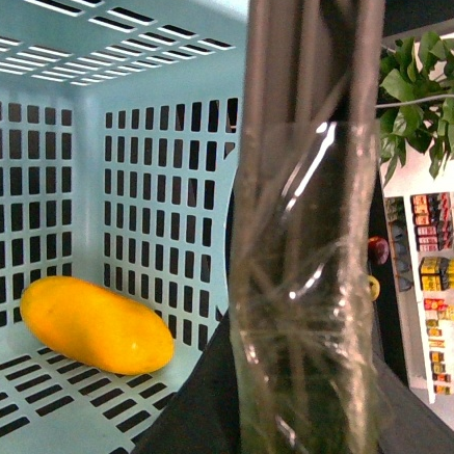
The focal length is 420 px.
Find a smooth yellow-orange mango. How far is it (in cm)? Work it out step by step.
Location: (95, 323)
Opposite edges: (22, 296), (171, 357)
Apparent size = sqrt((171 - 22)**2 + (357 - 296)**2) = 161 px
Real size ~ 12.4 cm
Depth = focal length * real size / apparent size = 420 * 12.4 / 161 = 32.3 cm
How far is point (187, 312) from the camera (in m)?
0.321
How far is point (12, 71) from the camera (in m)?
0.290
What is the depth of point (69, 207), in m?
0.351
